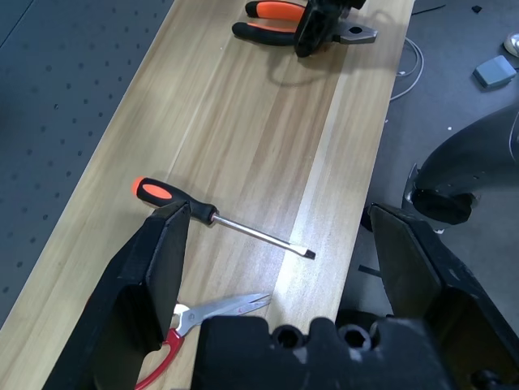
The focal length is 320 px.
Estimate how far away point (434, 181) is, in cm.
45.4
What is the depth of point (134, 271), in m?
0.081
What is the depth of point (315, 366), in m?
0.056
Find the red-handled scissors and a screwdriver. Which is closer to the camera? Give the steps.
Red-handled scissors: at (240, 305), depth ≈ 26.1 cm
Screwdriver: at (152, 191), depth ≈ 29.3 cm
Comparison: 26.1 < 29.3
Answer: red-handled scissors
